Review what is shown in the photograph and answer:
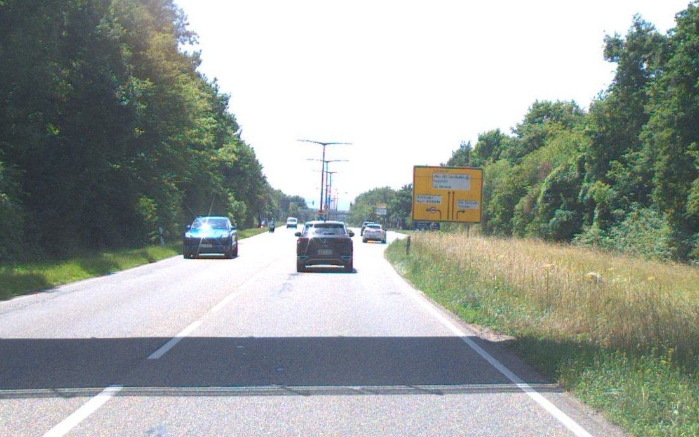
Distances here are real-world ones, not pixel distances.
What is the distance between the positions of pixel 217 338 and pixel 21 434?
6.16 m

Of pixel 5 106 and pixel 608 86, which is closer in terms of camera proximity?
pixel 5 106

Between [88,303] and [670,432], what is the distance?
13.4m

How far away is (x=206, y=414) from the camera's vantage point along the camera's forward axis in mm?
8116

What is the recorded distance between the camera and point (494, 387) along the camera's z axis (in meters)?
9.60

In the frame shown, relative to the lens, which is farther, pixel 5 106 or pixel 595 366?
pixel 5 106

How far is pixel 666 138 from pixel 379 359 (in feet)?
137

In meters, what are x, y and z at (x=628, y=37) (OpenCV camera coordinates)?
(18.99, -11.74, 69.85)

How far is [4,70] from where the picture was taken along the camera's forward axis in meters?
30.8

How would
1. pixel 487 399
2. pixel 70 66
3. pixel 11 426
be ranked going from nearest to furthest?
pixel 11 426
pixel 487 399
pixel 70 66

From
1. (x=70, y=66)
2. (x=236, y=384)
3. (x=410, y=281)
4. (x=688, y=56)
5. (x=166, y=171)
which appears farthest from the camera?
(x=166, y=171)

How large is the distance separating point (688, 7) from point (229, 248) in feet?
84.8

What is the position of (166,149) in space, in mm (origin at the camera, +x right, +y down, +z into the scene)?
(-9774, -3504, 54994)

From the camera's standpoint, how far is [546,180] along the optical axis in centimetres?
7761

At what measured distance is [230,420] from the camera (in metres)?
7.88

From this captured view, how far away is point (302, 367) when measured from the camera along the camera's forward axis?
1073 centimetres

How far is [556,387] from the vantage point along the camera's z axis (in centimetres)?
965

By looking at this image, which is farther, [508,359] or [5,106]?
[5,106]

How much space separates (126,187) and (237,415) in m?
43.1

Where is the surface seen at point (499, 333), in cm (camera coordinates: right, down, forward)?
(218, 160, 1489)

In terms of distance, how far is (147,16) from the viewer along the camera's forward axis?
164 ft

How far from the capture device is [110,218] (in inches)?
1972

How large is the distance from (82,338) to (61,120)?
31099 millimetres
